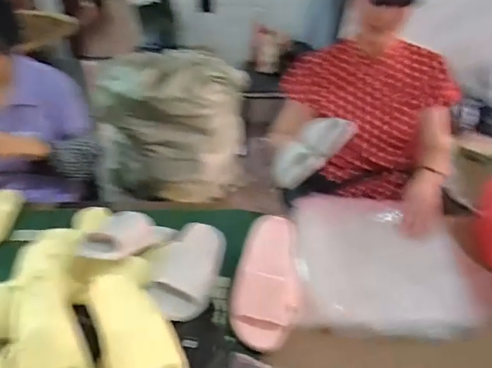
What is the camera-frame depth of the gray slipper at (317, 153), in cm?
100.4
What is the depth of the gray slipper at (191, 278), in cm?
87.3
